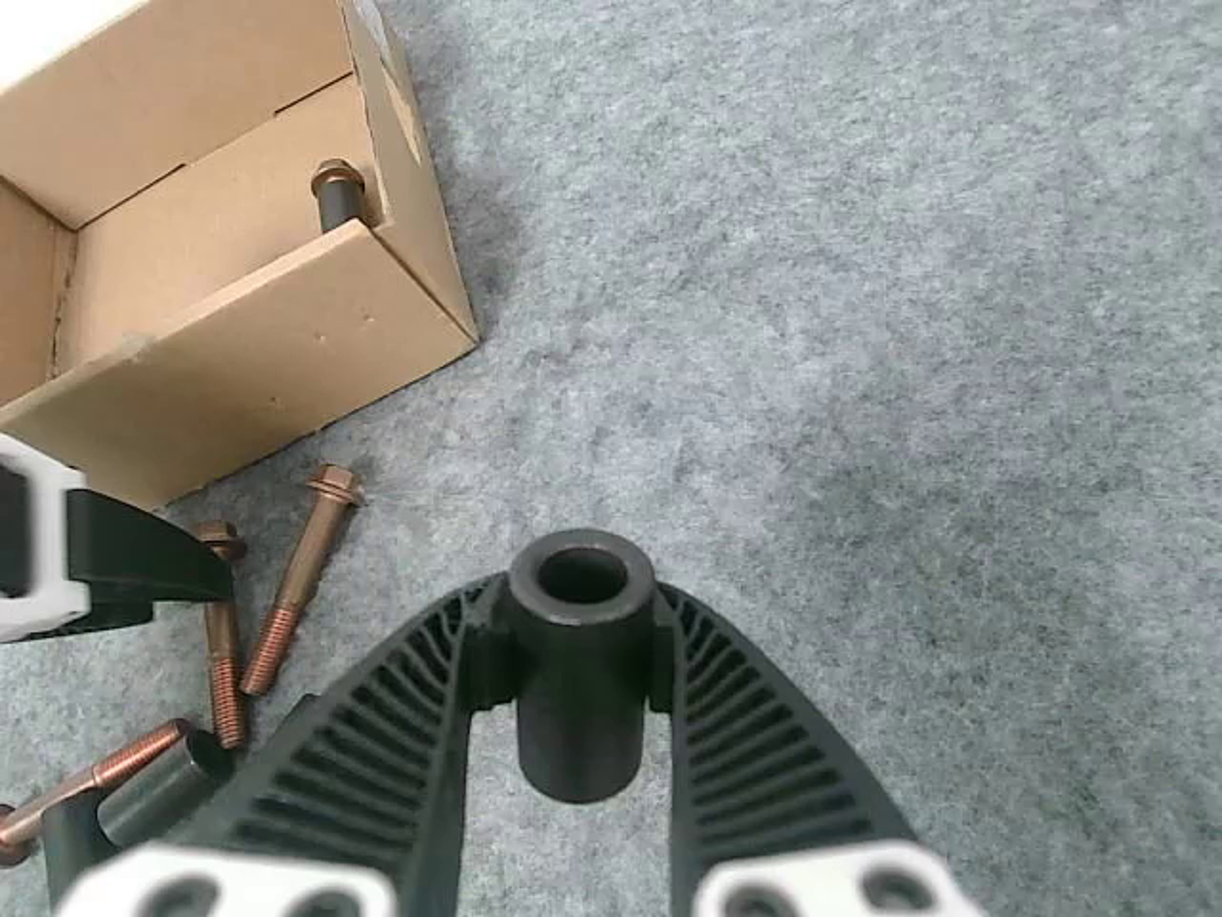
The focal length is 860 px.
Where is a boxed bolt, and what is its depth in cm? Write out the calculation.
Pixel: (338, 190)
Opposite edges: (316, 197), (364, 190)
Apparent size = sqrt((364 - 316)**2 + (197 - 190)**2) = 49 px
True size ~ 1.8 cm
Distance = focal length * true size / apparent size = 860 * 1.8 / 49 = 31.6 cm
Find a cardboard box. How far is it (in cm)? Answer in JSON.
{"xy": [251, 354], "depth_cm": 26.6}
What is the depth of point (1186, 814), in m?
0.182
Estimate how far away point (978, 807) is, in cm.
19.6
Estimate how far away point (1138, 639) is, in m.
0.199
